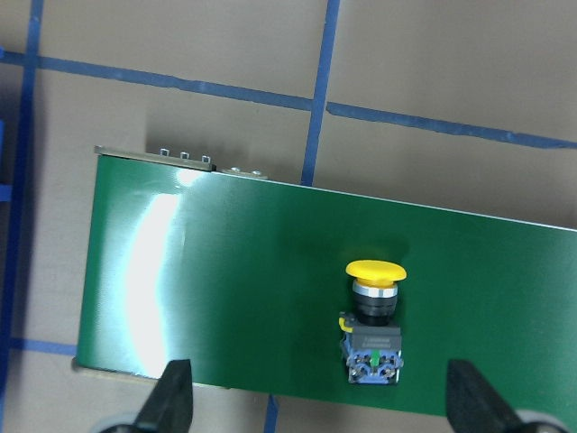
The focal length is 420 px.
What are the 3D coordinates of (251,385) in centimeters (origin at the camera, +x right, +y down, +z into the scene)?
(-2.8, 12.0, 30.1)

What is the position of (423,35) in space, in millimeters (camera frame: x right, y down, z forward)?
(111, -153, 351)

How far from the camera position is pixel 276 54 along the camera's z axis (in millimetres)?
348

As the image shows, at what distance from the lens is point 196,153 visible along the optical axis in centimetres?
35.3

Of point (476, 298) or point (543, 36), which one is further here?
point (543, 36)

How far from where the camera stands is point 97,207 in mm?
287

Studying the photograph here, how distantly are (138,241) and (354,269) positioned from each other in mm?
151

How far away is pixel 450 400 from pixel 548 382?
0.733ft

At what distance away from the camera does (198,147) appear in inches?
13.90

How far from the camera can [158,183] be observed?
0.286m

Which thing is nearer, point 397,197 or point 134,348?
point 134,348

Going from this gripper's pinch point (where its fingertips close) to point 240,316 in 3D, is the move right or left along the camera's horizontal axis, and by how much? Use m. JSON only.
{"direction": "left", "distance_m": 0.048}

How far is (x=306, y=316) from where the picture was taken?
29.9 cm

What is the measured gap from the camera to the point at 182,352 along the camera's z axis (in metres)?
0.298

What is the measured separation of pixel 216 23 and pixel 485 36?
0.742 feet

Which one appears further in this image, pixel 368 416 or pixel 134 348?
pixel 368 416

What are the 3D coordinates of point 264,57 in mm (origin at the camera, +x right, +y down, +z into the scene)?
(-22, -134, 348)

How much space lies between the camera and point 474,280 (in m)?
0.301

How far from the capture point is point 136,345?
296mm

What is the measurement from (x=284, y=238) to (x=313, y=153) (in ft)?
0.316

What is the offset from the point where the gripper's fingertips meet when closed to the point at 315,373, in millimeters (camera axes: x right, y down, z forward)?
(5, 55, 142)

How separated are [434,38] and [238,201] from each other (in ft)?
0.719

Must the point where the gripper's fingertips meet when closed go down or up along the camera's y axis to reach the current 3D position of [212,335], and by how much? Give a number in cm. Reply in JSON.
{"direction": "down", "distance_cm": 2.6}

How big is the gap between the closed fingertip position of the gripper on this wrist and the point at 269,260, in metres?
0.140

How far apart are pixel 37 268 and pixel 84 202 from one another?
0.070m
